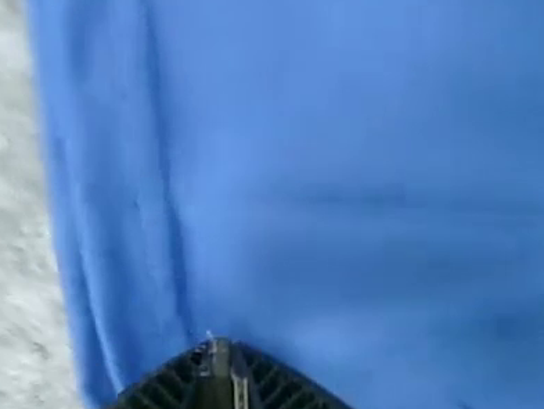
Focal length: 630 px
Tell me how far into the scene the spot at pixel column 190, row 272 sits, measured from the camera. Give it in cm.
Roughly 13.4 centimetres from the viewpoint.
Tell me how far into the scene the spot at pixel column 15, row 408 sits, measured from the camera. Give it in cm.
Roughly 14.9 centimetres from the viewpoint.
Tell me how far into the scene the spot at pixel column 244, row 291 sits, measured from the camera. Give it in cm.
Roughly 13.5 centimetres from the viewpoint.
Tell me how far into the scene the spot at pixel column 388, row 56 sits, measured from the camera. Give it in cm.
Roughly 12.8 centimetres from the viewpoint.
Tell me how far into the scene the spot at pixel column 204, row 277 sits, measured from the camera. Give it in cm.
Roughly 13.4 centimetres from the viewpoint.
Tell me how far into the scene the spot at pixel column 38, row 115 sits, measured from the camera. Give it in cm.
Roughly 12.9 centimetres from the viewpoint.
